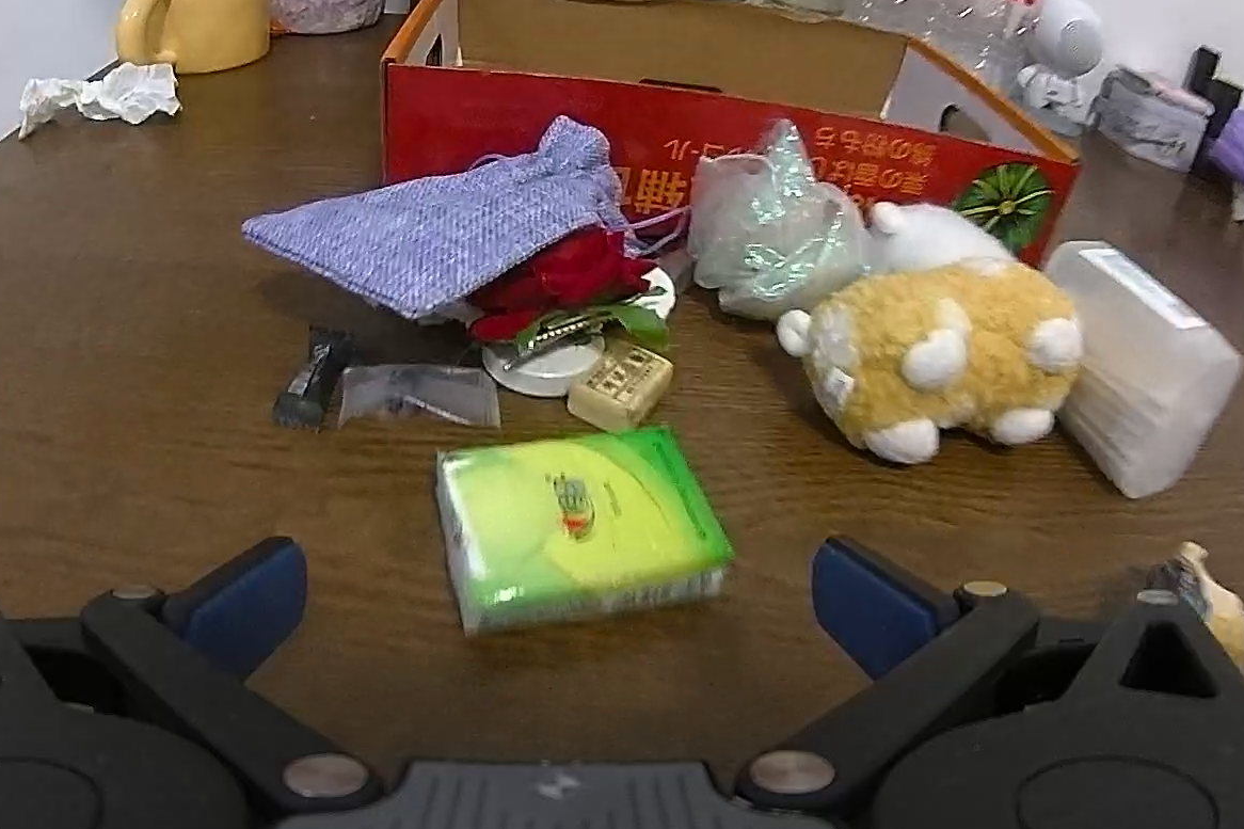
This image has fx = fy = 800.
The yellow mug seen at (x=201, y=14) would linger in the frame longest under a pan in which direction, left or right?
Left
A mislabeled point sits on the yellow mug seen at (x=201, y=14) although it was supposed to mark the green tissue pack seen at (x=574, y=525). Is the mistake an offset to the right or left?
Left
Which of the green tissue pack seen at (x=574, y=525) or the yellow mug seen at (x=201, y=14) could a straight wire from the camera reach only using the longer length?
The yellow mug
